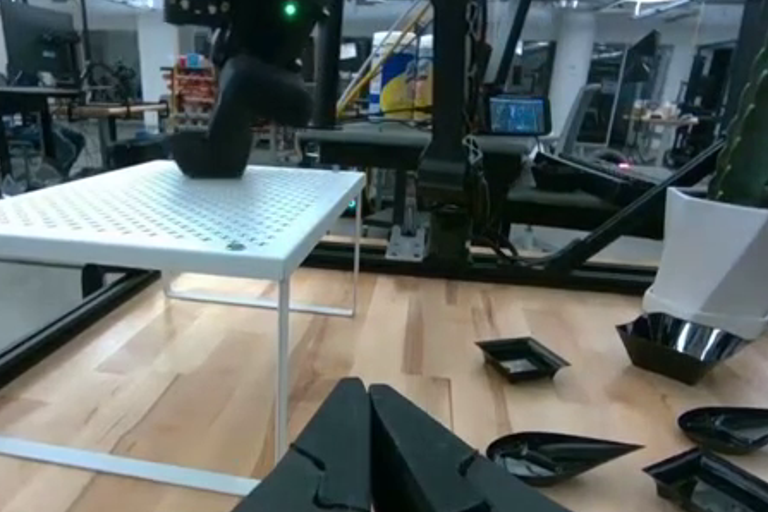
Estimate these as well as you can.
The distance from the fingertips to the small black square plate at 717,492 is 14.4 inches.
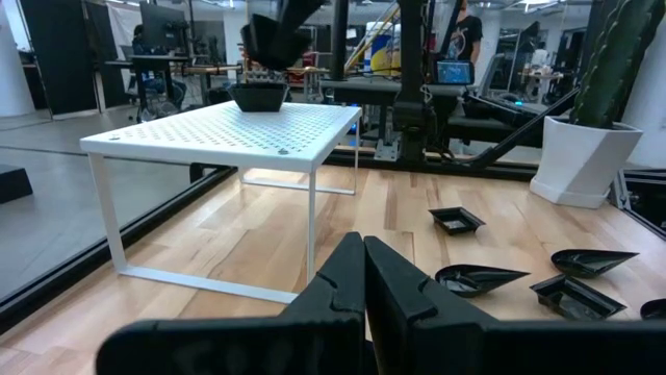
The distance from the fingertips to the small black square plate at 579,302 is 14.5 inches.
